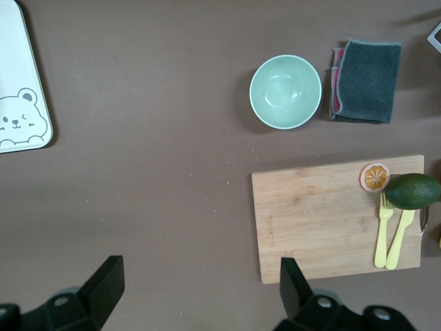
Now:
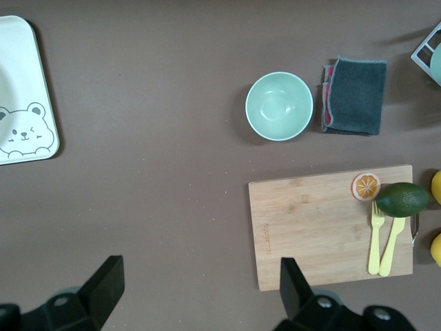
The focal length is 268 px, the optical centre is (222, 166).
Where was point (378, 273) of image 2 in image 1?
[385, 266]
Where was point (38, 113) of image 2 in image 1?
[30, 99]
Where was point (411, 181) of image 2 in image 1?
[422, 171]
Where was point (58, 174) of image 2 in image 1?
[53, 164]
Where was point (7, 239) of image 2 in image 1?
[2, 231]
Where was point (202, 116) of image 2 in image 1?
[203, 103]
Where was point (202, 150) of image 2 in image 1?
[203, 139]
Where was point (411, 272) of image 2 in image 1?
[418, 265]
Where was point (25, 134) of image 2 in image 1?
[16, 122]
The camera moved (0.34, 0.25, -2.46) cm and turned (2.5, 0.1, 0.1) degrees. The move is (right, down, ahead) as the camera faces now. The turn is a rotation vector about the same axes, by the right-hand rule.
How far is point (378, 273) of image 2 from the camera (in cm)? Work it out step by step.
Match in image 1: (385, 266)
Lens distortion: small
Without the rotation = (385, 266) rotated by (-2.5, -0.1, -0.1) degrees = (387, 279)
Disparity in x = 387 − 378 = 9 px, too small to triangulate
Depth ≈ 55.3 cm
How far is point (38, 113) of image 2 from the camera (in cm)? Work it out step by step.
Match in image 1: (30, 99)
Lens distortion: small
Without the rotation = (30, 99) rotated by (-2.5, -0.1, -0.1) degrees = (31, 112)
Disparity in x = 31 − 38 = -7 px, too small to triangulate
Depth ≈ 52.0 cm
